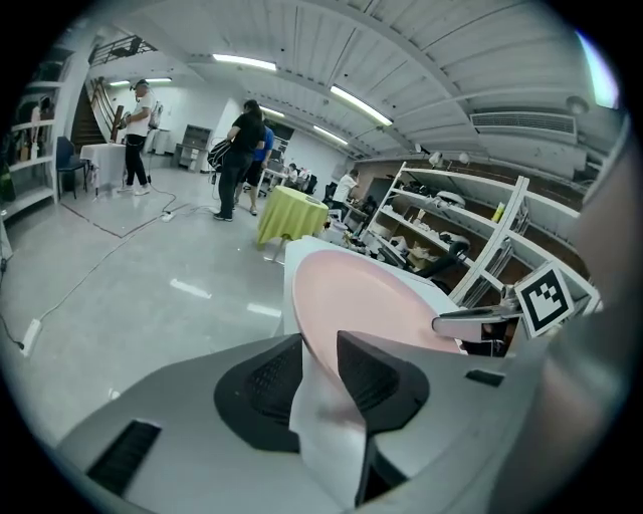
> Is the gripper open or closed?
The gripper is closed around the edge of a pink plate-like object.
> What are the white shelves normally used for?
They are normally used for storing and organizing items.
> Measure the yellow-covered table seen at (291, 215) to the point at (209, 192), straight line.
roughly 2.49 meters
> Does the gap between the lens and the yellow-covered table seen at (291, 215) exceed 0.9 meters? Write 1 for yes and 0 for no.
1
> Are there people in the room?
Yes, several people.
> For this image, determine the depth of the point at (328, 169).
roughly 5.55 meters
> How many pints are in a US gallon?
There are eight pints in a US gallon.
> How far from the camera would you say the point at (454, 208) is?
roughly 1.34 meters
